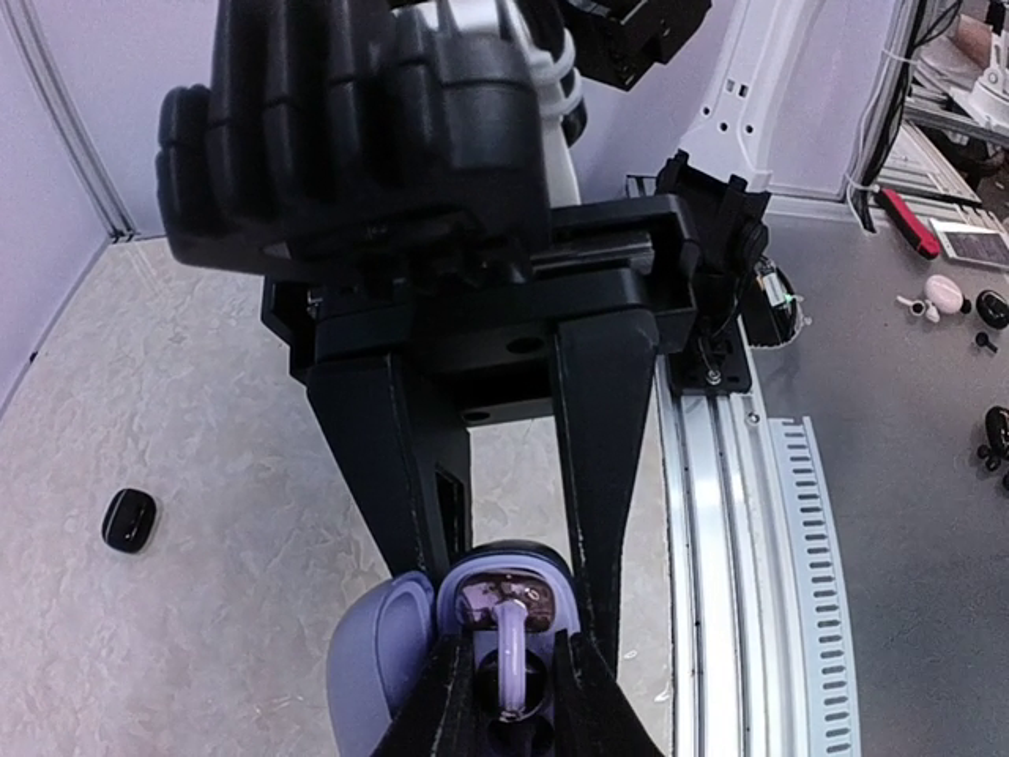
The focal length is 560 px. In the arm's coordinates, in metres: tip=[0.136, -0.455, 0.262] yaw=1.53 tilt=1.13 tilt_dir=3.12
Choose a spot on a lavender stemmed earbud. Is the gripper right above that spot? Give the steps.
Lavender stemmed earbud: pixel (521, 671)
Spot straight below the gripper: (513, 655)
Gap right in the picture ≈ 0.001 m
Gap up in the picture ≈ -0.006 m
Picture right, in the arm's axes = (cos(yaw), sin(yaw)) = (cos(1.53), sin(1.53)) = (0.041, 0.999)
Picture up, in the arm's axes = (-sin(yaw), cos(yaw)) = (-0.999, 0.041)
Move = gap right × picture right + gap up × picture up = 0.001 × (0.041, 0.999) + (-0.006) × (-0.999, 0.041) = (0.006, 0.001) m
Target = tip + move = (0.136, -0.455) + (0.006, 0.001) = (0.142, -0.454) m
Distance to move = √(0.006² + 0.001²) = 0.006 m
Lined up (within 0.02 m)? 0.006 < 0.02, so yes
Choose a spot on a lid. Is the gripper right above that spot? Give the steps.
Lid: pixel (376, 655)
Spot straight below the gripper: (513, 655)
Gap right in the picture ≈ -0.023 m
Gap up in the picture ≈ -0.003 m
Picture right, in the arm's axes = (cos(yaw), sin(yaw)) = (cos(1.53), sin(1.53)) = (0.041, 0.999)
Picture up, in the arm's axes = (-sin(yaw), cos(yaw)) = (-0.999, 0.041)
Move = gap right × picture right + gap up × picture up = -0.023 × (0.041, 0.999) + (-0.003) × (-0.999, 0.041) = (0.002, -0.023) m
Target = tip + move = (0.136, -0.455) + (0.002, -0.023) = (0.138, -0.478) m
Distance to move = √(0.002² + (-0.023)²) = 0.023 m
Lined up (within 0.02 m)? 0.023 ≥ 0.02, so no
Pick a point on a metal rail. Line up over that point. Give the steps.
Metal rail: pixel (741, 521)
Spot straight below the gripper: (513, 655)
Gap right in the picture ≈ 0.149 m
Gap up in the picture ≈ 0.126 m
Picture right, in the arm's axes = (cos(yaw), sin(yaw)) = (cos(1.53), sin(1.53)) = (0.041, 0.999)
Picture up, in the arm's axes = (-sin(yaw), cos(yaw)) = (-0.999, 0.041)
Move = gap right × picture right + gap up × picture up = 0.149 × (0.041, 0.999) + 0.126 × (-0.999, 0.041) = (-0.120, 0.154) m
Target = tip + move = (0.136, -0.455) + (-0.120, 0.154) = (0.016, -0.301) m
Distance to move = √((-0.120)² + 0.154²) = 0.195 m
Lined up before the move (within 0.02 m)? 0.195 ≥ 0.02, so no
